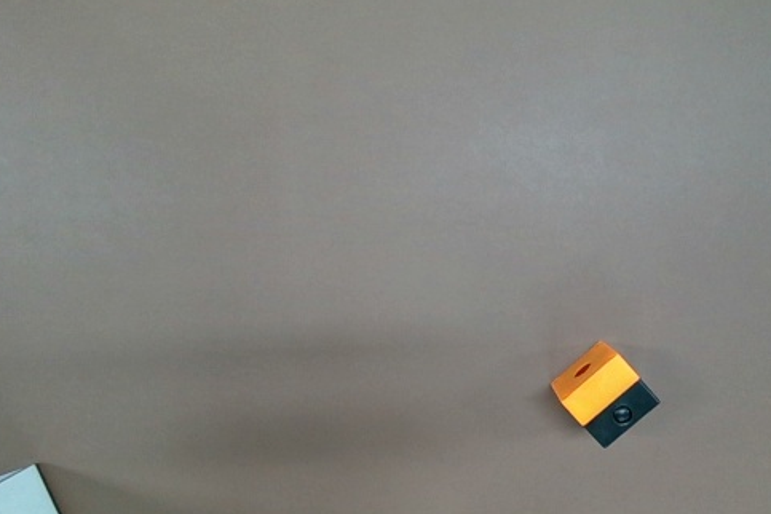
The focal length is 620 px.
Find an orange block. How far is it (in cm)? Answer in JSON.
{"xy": [600, 377], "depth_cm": 58.2}
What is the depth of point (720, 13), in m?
0.589
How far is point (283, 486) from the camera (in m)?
0.692
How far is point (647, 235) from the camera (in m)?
0.630
